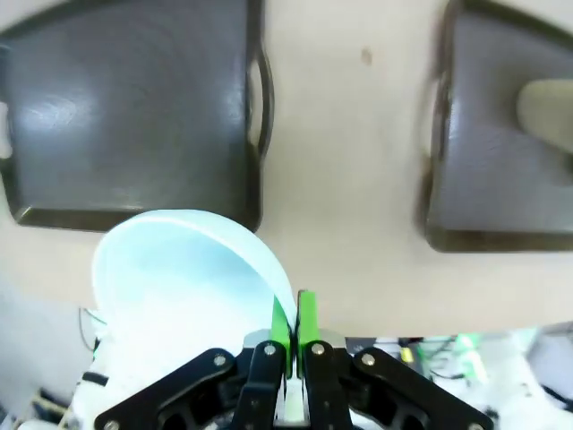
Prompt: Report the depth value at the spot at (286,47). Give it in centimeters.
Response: ~28.9 cm

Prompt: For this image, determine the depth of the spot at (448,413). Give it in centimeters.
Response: ~7.1 cm

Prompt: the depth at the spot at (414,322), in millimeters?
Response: ~416 mm

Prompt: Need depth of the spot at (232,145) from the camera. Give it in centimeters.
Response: ~32.9 cm

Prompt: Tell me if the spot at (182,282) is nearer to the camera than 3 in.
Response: No

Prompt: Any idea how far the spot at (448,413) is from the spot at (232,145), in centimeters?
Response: ~30.7 cm

